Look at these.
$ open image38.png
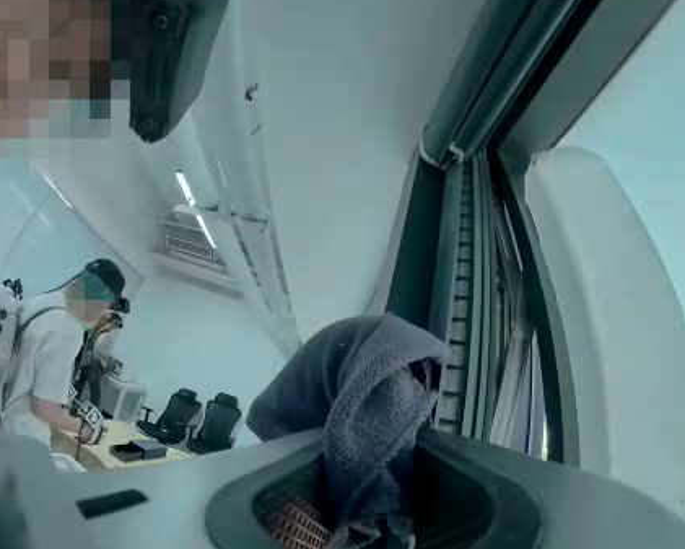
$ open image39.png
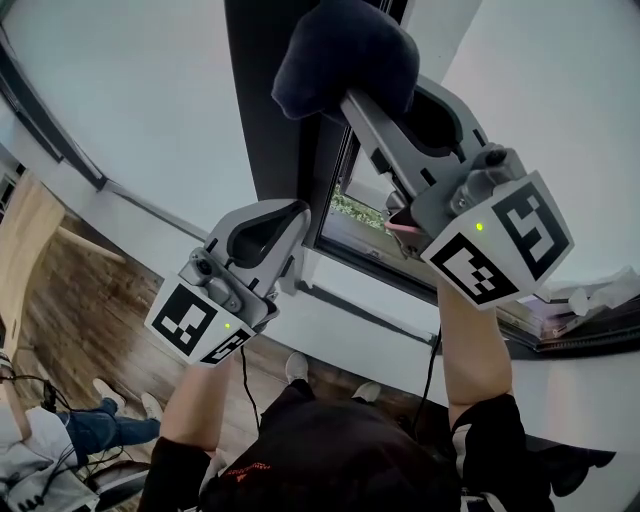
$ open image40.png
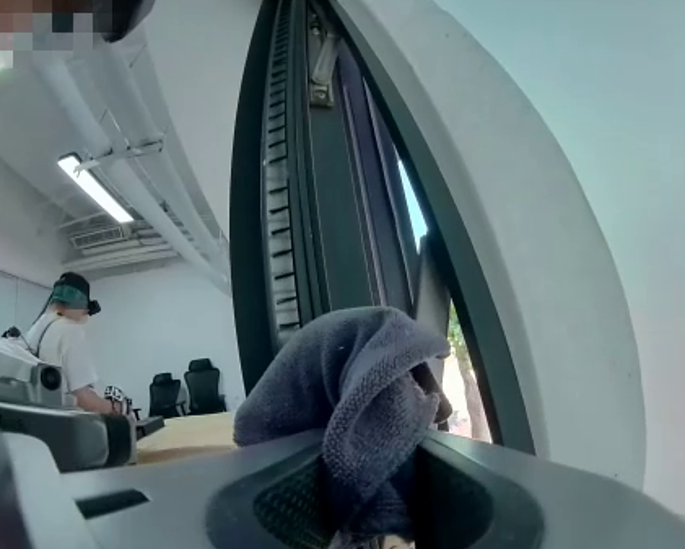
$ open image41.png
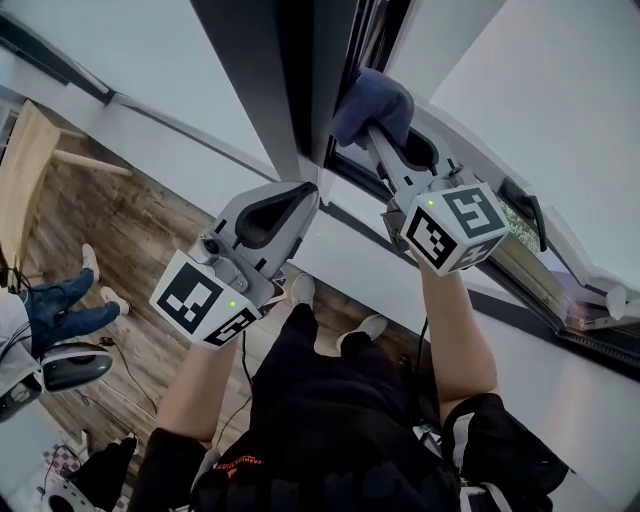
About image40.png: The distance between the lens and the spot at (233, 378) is 111 inches.
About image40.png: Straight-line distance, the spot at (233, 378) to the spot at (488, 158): 131 inches.
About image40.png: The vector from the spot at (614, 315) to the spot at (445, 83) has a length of 9 inches.
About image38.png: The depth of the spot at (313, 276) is 28 inches.
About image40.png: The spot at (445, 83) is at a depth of 7 inches.
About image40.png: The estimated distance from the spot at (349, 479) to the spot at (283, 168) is 7 inches.
